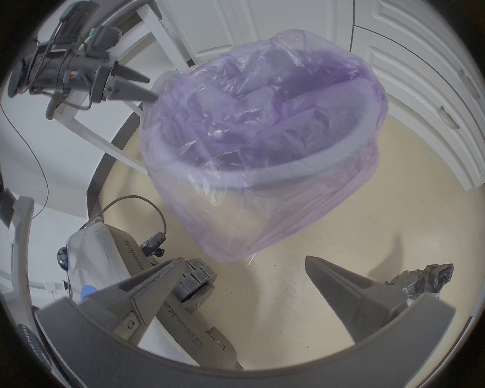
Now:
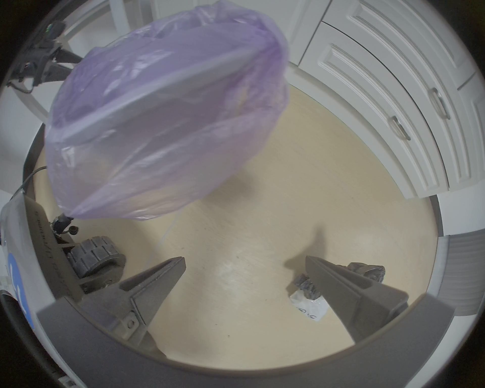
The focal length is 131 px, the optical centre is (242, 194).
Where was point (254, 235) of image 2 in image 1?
[341, 249]
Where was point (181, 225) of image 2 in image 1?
[273, 244]
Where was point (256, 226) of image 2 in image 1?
[343, 240]
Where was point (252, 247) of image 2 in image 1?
[340, 261]
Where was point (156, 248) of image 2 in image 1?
[247, 266]
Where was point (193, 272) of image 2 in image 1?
[284, 288]
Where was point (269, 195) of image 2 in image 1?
[352, 208]
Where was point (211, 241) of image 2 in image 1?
[302, 257]
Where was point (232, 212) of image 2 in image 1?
[320, 228]
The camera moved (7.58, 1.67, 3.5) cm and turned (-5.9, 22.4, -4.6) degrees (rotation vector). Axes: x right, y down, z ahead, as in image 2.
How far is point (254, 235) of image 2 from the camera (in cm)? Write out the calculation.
In image 1: (341, 249)
Lens distortion: too large to triangulate
Depth ≈ 27.0 cm
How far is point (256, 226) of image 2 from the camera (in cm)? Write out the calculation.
In image 1: (343, 240)
Lens distortion: too large to triangulate
Depth ≈ 27.5 cm
